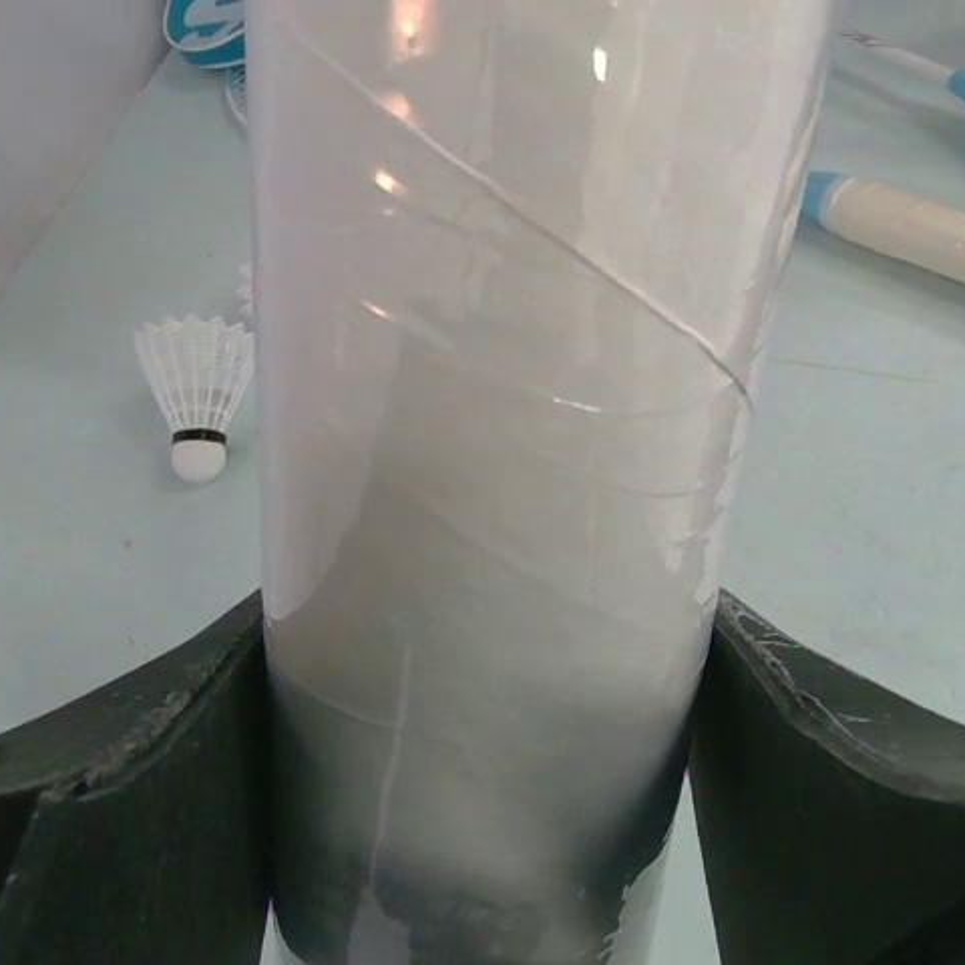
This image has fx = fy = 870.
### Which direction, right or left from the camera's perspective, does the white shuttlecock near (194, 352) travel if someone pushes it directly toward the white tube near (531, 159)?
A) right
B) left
A)

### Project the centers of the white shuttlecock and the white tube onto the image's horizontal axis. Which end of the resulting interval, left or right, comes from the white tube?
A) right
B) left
A)

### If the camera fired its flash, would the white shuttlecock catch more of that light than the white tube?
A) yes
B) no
B)

